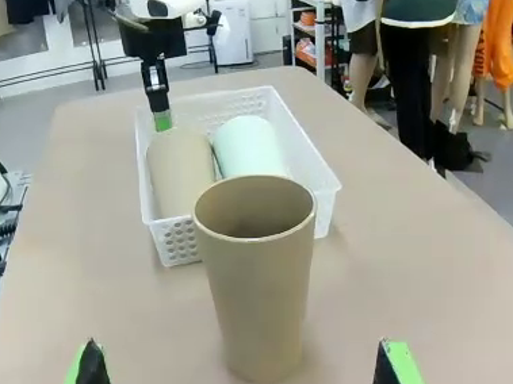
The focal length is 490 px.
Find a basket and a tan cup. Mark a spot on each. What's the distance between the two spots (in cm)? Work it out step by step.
Basket: at (205, 112), depth ≈ 71.8 cm
Tan cup: at (253, 221), depth ≈ 38.1 cm
Gap across the image ≈ 16.5 cm
Depth gap = 71.8 − 38.1 = 33.7 cm
Straight-line distance = √(gap across the image² + depth gap²) = √(16.5² + 33.7²) = 37.5 cm
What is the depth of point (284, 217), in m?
0.371
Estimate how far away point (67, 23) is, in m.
3.663
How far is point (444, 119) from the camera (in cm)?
245.8
